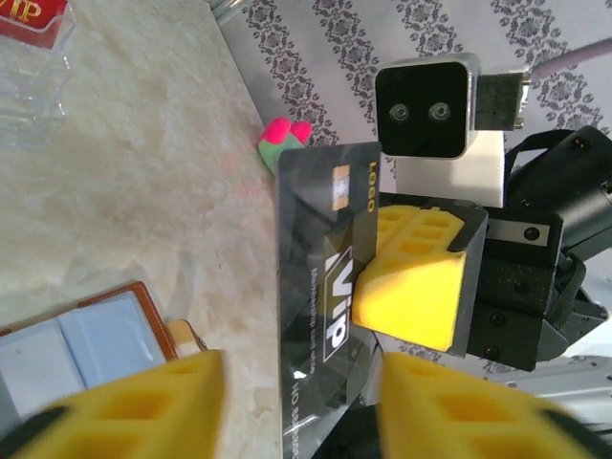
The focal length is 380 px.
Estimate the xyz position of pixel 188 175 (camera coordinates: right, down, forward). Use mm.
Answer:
(-127, -65, 430)

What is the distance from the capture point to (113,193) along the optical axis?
31.9 centimetres

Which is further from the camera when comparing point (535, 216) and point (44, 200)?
point (44, 200)

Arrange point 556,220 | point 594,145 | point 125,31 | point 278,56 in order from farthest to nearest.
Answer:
point 278,56, point 125,31, point 594,145, point 556,220

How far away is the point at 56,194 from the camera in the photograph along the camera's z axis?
27.2 centimetres

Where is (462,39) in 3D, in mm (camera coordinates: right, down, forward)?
(276, -328, 633)

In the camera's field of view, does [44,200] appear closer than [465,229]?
No

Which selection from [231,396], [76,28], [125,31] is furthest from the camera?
[125,31]

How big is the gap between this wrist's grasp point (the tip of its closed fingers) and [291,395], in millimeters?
7

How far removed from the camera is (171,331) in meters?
0.31

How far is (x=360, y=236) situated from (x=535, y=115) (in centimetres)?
64.6

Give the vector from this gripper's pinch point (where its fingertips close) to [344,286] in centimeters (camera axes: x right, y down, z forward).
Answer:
(1.2, -1.9, 1.5)

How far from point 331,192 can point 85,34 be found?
0.40 meters

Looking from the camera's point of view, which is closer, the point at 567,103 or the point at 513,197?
the point at 513,197

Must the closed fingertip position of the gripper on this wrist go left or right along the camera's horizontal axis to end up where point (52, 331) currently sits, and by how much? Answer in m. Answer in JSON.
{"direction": "left", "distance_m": 0.146}

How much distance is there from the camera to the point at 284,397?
9.1cm

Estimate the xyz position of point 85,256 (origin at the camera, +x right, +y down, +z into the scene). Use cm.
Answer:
(-15.6, 1.8, 27.1)

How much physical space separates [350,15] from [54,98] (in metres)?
0.59

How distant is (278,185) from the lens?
79mm

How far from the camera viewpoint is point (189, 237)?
385 mm

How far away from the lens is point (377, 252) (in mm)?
127

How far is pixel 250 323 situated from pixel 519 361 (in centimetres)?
29.9

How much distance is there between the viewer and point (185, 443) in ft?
0.20

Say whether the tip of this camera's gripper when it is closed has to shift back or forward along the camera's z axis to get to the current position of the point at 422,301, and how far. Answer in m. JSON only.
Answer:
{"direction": "forward", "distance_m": 0.023}

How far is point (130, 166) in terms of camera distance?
35.2 cm

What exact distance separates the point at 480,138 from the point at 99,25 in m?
0.42

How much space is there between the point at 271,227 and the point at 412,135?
1.324 feet
